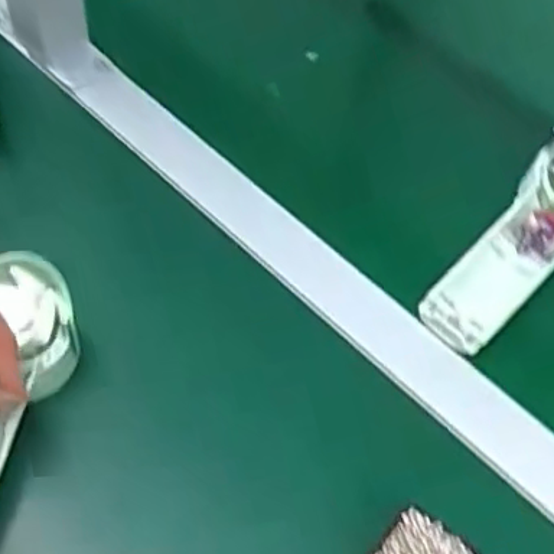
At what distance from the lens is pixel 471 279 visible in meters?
0.504

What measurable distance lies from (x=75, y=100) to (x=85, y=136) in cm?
2.9

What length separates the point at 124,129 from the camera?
574mm

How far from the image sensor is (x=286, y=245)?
535mm

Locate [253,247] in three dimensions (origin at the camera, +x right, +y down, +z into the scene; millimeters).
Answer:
(-16, -19, 533)

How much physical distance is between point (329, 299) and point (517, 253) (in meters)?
0.119

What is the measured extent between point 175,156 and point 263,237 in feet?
0.288

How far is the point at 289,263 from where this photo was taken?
0.536 meters

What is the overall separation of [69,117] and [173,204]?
11.5 cm

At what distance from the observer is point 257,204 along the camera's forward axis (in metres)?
0.534

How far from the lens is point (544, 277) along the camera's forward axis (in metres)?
0.506

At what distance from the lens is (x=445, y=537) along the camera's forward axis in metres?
0.397

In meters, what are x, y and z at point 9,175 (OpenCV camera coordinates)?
(-0.175, -0.066, 0.525)

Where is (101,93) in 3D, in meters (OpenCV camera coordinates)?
(-0.129, -0.134, 0.600)

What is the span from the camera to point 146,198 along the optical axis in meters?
0.547

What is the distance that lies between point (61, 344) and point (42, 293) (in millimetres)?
31

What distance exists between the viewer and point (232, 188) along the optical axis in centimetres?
53.7

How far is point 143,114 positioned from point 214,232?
120 millimetres
